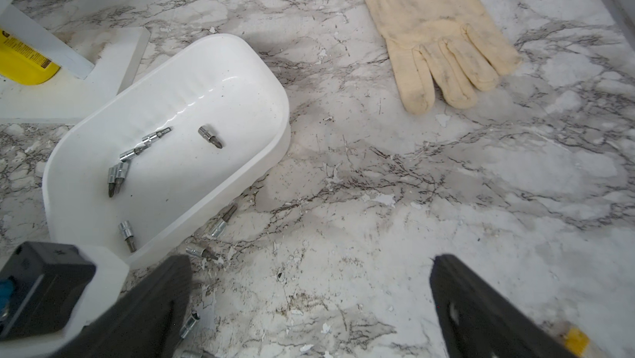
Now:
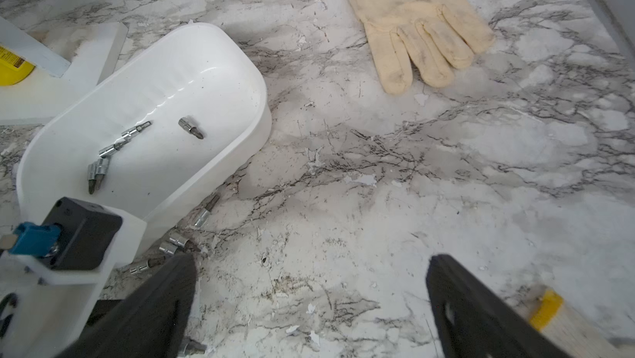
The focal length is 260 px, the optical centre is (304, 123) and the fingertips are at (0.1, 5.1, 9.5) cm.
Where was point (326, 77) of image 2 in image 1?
[346, 92]
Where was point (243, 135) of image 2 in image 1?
[264, 151]
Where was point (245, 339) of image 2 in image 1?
[258, 354]
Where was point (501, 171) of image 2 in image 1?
[524, 199]
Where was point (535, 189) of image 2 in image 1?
[560, 220]
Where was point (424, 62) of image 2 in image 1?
[447, 82]
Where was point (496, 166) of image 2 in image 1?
[519, 193]
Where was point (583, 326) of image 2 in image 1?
out of view
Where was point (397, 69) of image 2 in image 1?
[419, 87]
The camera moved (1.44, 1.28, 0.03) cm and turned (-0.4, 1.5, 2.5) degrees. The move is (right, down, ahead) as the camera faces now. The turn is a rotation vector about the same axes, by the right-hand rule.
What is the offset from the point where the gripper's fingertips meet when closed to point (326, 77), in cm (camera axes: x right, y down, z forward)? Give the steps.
Match in image 1: (346, 92)
Lens distortion: small
With the camera's turn undone = (346, 92) rotated by (0.4, -1.5, -2.5) degrees = (338, 89)
Shift in x = 338 - 326 = 12 px
Pixels from centre = 338 - 304 = 34 px
Depth = (focal length * move right - pixels from centre * move ahead) / shift = (260 * 1.44 - 34 * 0.03) / 12 = (374.4 - 1.02) / 12 = 373.38 / 12 = 31.1 cm
Right of the camera: about 2.6 cm
Down from the camera: about -5.2 cm
Offset = (right, down, depth) - fingertips = (2.6, -5.2, 31.1) - (0.1, 5.1, 9.5) = (2.5, -10.3, 21.6) cm
Would closing now pinch that exact spot? no
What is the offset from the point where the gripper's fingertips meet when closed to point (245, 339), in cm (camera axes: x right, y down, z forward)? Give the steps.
Match in image 1: (258, 354)
Lens distortion: small
With the camera's turn undone = (258, 354) rotated by (0.4, -1.5, -2.5) degrees = (261, 354)
Shift in x = 261 - 245 = 16 px
Pixels from centre = 261 - 304 = -43 px
Depth = (focal length * move right - pixels from centre * move ahead) / shift = (260 * 1.44 - (-43) * 0.03) / 16 = (374.4 - (-1.29)) / 16 = 375.69 / 16 = 23.5 cm
Right of the camera: about -5.3 cm
Down from the camera: about 18.2 cm
Offset = (right, down, depth) - fingertips = (-5.3, 18.2, 23.5) - (0.1, 5.1, 9.5) = (-5.4, 13.1, 14.0) cm
Would closing now pinch that exact spot? no
